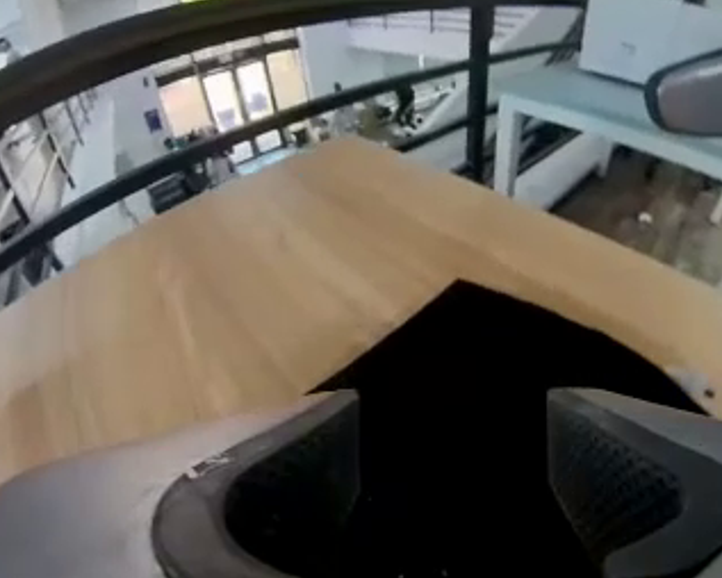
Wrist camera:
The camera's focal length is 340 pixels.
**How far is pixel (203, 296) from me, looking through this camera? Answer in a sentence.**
The depth of pixel (203, 296) is 35.8 cm.

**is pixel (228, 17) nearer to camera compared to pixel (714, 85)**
no

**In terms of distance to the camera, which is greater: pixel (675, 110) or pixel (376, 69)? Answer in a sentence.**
Of pixel (675, 110) and pixel (376, 69), the more remote from the camera is pixel (376, 69).

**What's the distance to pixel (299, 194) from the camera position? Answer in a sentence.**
The photo places pixel (299, 194) at a depth of 46.5 cm.

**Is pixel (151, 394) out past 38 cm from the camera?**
no

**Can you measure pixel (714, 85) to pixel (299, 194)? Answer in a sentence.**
The real-world distance between pixel (714, 85) and pixel (299, 194) is approximately 45.5 cm.

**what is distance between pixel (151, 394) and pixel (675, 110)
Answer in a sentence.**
Pixel (675, 110) lies at a distance from pixel (151, 394) of about 38.2 cm.

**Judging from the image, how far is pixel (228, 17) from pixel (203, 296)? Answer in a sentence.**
A string stretched from pixel (228, 17) to pixel (203, 296) would measure 43.9 cm.

